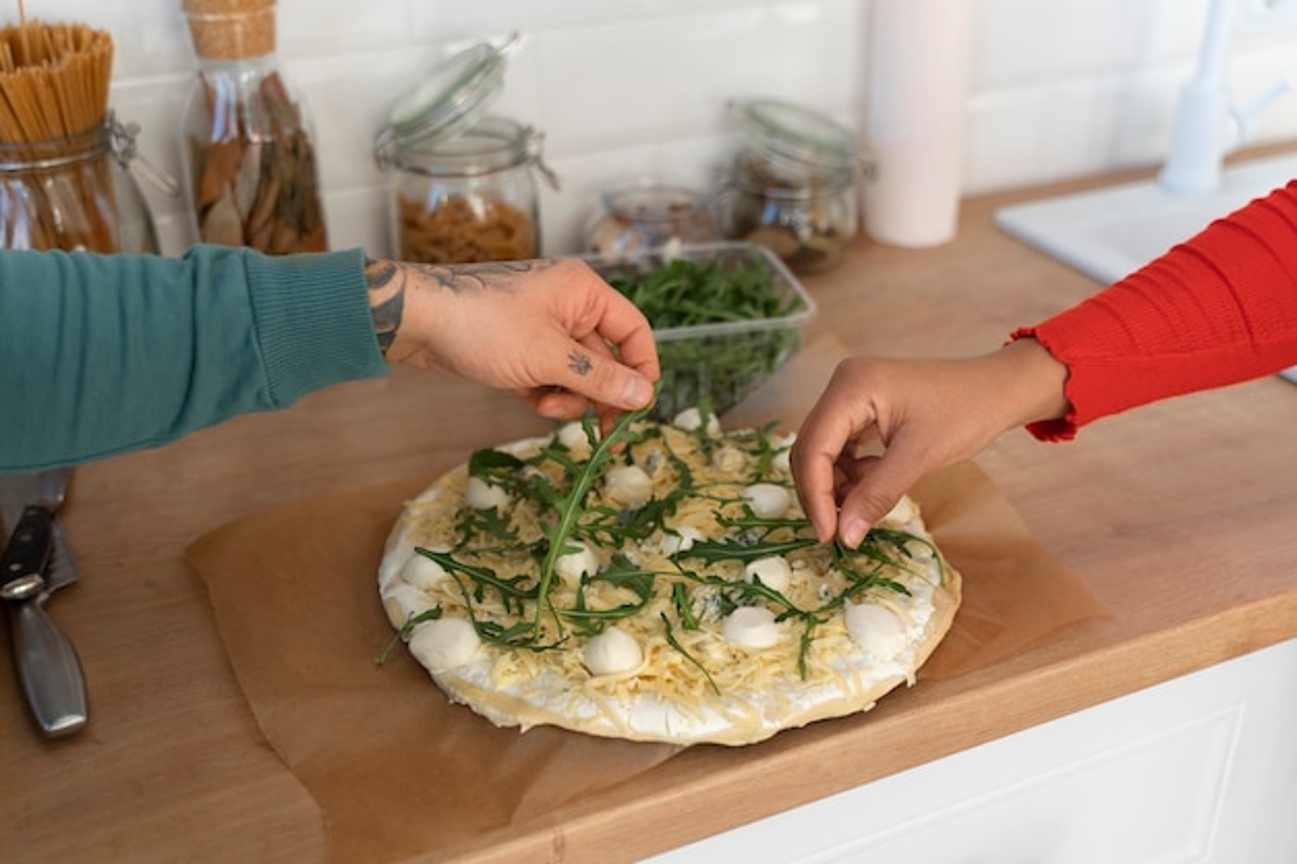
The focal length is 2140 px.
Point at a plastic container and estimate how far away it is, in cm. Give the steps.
Location: (722, 342)
Endpoints: (657, 347), (815, 305)
Span in the image = √((815 - 657)² + (347 - 305)²) = 163 px
True span ≈ 10.3 cm
Depth = focal length · true span / span in the image = 2140 · 10.3 / 163 = 135.2 cm
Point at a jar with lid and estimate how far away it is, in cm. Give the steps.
Location: (463, 168)
Endpoints: (450, 59), (473, 262)
Span in the image = √((473 - 450)² + (262 - 59)²) = 204 px
True span ≈ 13.8 cm
Depth = focal length · true span / span in the image = 2140 · 13.8 / 204 = 144.8 cm
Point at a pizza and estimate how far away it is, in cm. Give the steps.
Location: (657, 587)
Endpoints: (380, 566), (952, 612)
Span in the image = √((952 - 380)² + (612 - 566)²) = 574 px
True span ≈ 30.8 cm
Depth = focal length · true span / span in the image = 2140 · 30.8 / 574 = 114.8 cm
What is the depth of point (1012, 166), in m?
1.747
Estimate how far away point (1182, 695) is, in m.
1.202
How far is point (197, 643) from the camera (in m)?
1.158
